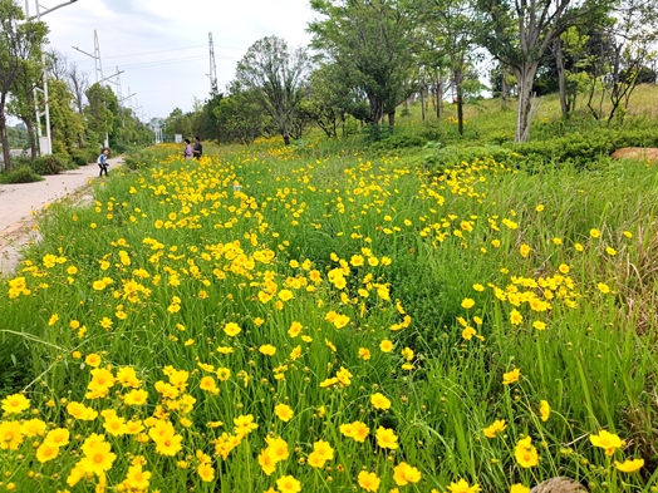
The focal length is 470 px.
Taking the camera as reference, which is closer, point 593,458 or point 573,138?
point 593,458

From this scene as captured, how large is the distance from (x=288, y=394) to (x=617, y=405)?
1200mm

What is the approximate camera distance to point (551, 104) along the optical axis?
1922 centimetres

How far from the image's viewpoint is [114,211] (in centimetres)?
588

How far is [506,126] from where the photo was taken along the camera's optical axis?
16373 mm

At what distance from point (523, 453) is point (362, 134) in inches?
646

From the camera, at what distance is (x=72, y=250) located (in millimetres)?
3656

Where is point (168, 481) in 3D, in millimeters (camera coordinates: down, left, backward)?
(682, 465, -1347)

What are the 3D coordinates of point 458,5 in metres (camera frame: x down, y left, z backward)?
(-6.42, -3.46, -12.52)

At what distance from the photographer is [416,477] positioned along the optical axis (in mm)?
1096

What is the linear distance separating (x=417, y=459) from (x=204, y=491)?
69cm

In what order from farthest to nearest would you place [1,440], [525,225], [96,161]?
[96,161] > [525,225] > [1,440]

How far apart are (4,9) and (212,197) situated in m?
15.2

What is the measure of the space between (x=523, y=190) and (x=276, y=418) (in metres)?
3.63

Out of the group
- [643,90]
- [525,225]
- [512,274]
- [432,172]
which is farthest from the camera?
[643,90]

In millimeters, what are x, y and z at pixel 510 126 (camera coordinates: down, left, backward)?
(-4134, -6214, -16155)

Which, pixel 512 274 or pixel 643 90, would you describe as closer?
pixel 512 274

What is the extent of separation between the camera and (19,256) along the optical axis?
4386 mm

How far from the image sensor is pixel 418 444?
1.53 m

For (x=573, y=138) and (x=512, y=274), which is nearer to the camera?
(x=512, y=274)

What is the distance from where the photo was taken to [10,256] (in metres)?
4.58

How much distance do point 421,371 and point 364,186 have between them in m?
2.94

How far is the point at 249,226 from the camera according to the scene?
162 inches
